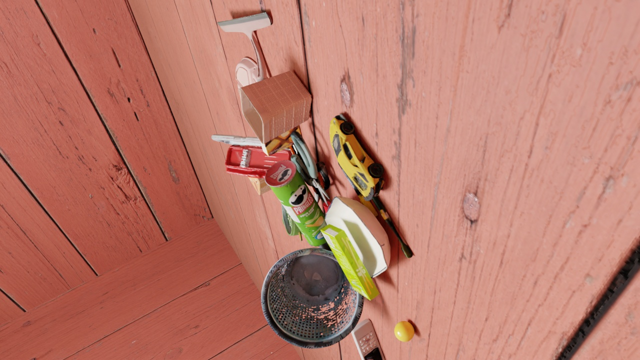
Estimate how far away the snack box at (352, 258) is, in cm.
93.6
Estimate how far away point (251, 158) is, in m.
1.060
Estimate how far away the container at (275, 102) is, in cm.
87.8
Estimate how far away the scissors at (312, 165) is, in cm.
94.7
